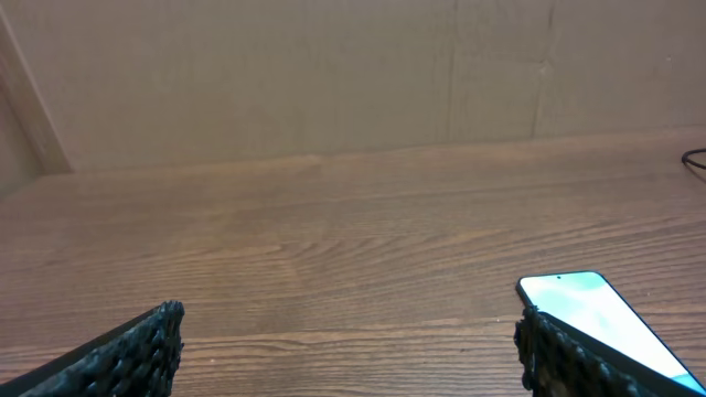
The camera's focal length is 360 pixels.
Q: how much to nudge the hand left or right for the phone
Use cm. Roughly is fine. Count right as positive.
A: 19
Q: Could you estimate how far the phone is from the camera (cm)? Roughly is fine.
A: 30
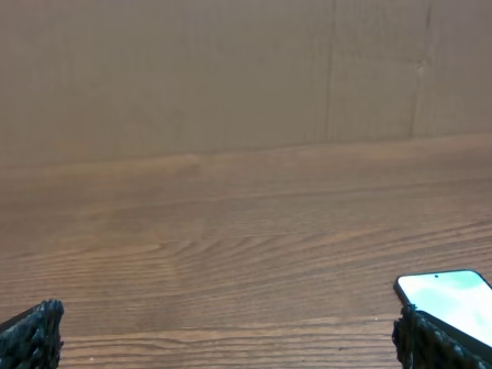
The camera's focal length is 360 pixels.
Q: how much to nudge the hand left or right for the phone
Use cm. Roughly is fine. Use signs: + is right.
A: 19
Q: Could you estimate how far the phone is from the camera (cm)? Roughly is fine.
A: 30
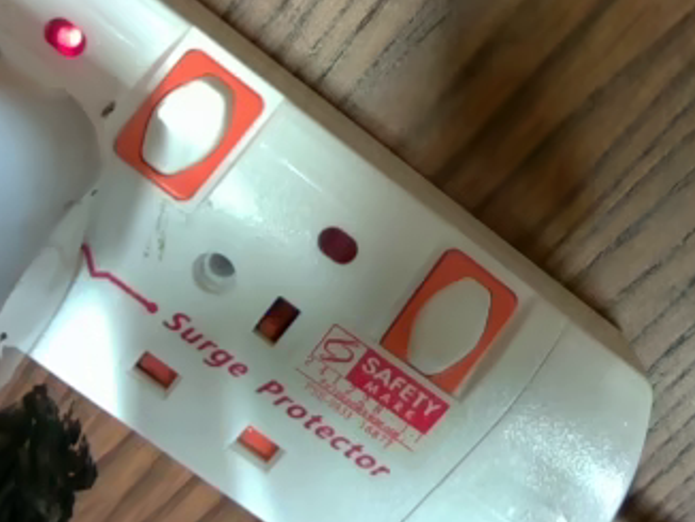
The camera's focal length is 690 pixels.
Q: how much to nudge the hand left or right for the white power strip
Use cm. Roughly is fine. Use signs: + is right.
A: -2
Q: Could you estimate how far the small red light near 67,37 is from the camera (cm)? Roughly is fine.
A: 11
